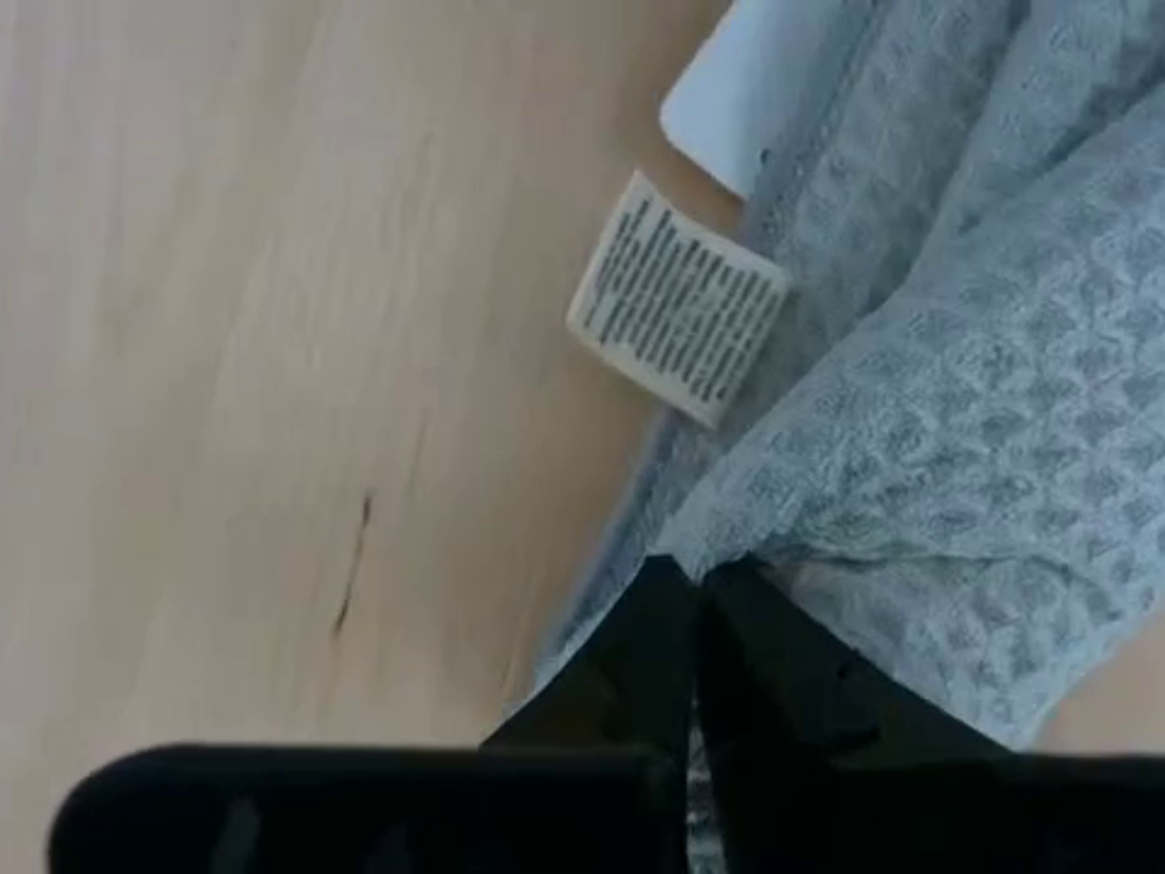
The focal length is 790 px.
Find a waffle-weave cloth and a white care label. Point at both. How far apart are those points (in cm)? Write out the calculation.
Waffle-weave cloth: pixel (984, 438), depth ≈ 9.8 cm
White care label: pixel (673, 299), depth ≈ 10.8 cm
Gap in the image plane ≈ 4.3 cm
Depth gap = 10.8 - 9.8 = 1.0 cm
Total distance = √(gap in the image plane² + depth gap²) = √(4.3² + 1.0²) = 4.4 cm
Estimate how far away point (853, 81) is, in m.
0.107
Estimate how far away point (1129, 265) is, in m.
0.099
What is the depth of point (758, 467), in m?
0.097
